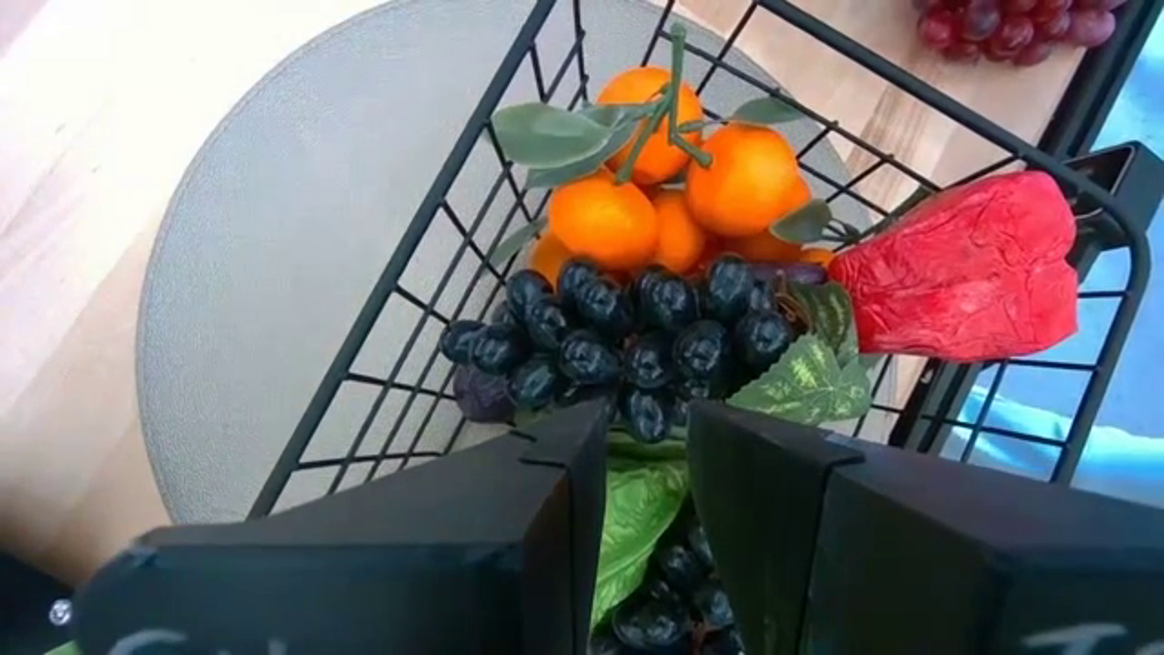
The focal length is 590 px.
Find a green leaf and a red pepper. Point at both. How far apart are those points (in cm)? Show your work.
Green leaf: pixel (548, 135), depth: about 20.7 cm
Red pepper: pixel (959, 282), depth: about 19.3 cm
Offset in the image plane: about 14.6 cm
Depth offset = 20.7 - 19.3 = 1.4 cm
Straight-line distance = sqrt(offset in the image plane^2 + depth offset^2) = sqrt(14.6^2 + 1.4^2) = 14.7 cm
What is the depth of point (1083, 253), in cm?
30.4
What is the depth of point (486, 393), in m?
0.27
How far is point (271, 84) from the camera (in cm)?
28.9
